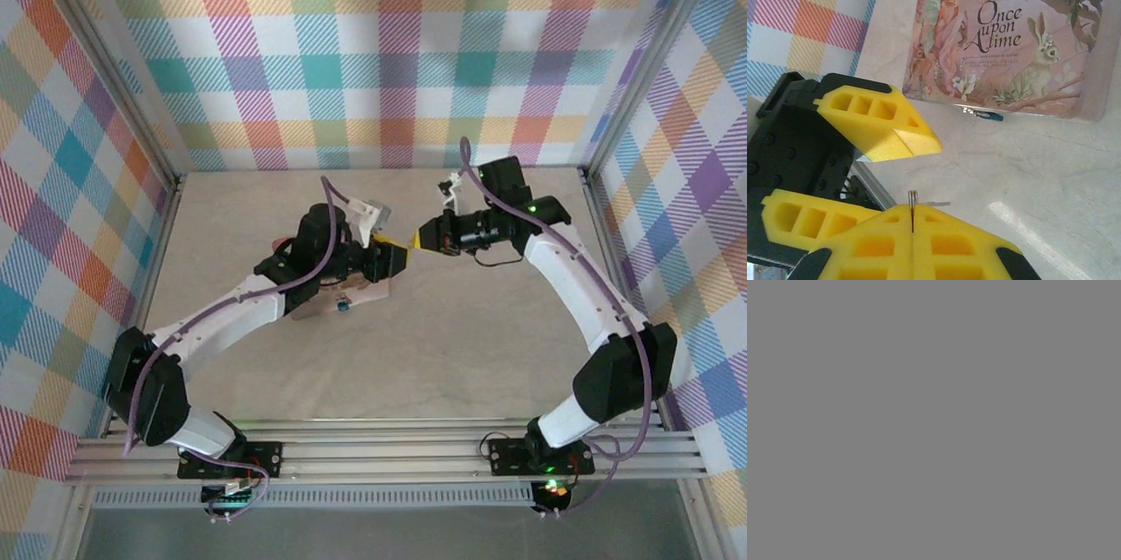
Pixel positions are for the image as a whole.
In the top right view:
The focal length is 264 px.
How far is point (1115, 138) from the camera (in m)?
0.27
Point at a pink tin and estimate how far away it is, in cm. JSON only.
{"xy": [1012, 40], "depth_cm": 27.1}
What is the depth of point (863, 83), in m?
0.14
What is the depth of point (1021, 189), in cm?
33.5
